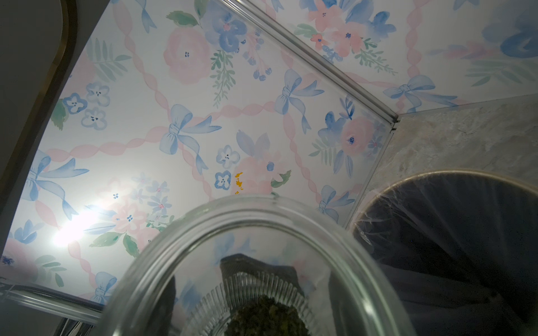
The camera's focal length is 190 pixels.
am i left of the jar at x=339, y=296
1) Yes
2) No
1
